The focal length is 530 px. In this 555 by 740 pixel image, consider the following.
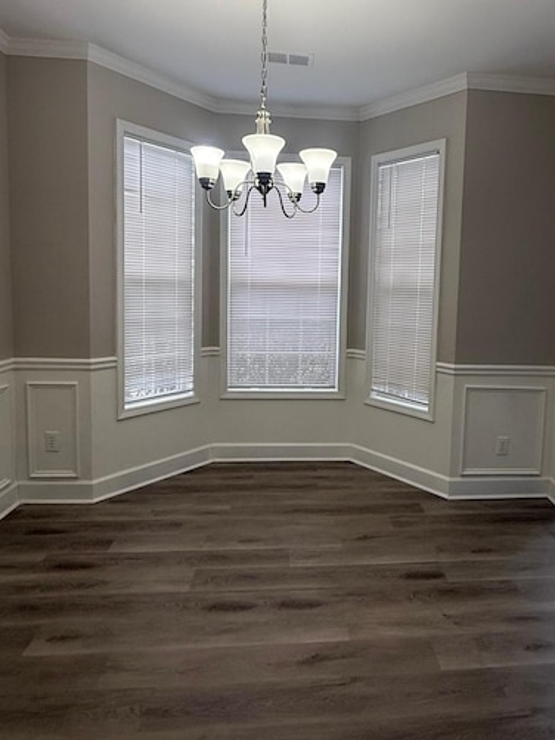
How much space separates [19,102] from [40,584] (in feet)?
9.25

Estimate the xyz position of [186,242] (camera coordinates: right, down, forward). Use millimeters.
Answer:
(-678, -1003, 4198)

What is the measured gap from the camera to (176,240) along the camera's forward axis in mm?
4124

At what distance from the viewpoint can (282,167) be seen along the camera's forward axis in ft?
8.00

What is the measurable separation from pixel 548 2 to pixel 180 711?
3460 millimetres

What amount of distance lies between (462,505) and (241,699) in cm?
217

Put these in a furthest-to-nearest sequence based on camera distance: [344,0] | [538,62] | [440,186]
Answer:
[440,186] > [538,62] > [344,0]

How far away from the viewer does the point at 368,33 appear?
2.89 metres

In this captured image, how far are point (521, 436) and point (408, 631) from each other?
1.94 m

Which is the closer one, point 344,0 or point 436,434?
point 344,0

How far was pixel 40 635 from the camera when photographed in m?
2.50

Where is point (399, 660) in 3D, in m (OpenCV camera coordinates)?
(0.51, 1.18, 2.21)

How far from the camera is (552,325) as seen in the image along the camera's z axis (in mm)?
3594

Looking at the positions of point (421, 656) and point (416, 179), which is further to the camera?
point (416, 179)

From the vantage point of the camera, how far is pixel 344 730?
190 cm

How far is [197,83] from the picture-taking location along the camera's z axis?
12.8ft

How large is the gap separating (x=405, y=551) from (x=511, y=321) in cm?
175

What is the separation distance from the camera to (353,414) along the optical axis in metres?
4.58

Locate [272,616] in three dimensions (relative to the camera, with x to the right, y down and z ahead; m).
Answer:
(0.00, 1.12, 2.55)

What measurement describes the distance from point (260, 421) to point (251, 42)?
2.84 m

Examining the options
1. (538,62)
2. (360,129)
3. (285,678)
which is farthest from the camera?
(360,129)

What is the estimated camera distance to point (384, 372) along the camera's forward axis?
429 centimetres

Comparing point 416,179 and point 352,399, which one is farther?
point 352,399
